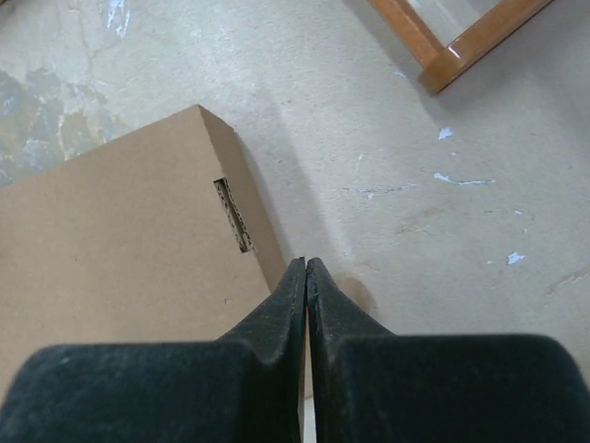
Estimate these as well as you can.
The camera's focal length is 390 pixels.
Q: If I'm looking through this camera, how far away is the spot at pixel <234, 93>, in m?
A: Roughly 0.202 meters from the viewpoint.
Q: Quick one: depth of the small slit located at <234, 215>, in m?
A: The depth is 0.151 meters.
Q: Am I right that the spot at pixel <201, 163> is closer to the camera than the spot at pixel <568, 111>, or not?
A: yes
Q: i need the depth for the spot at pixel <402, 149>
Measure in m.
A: Its depth is about 0.194 meters.
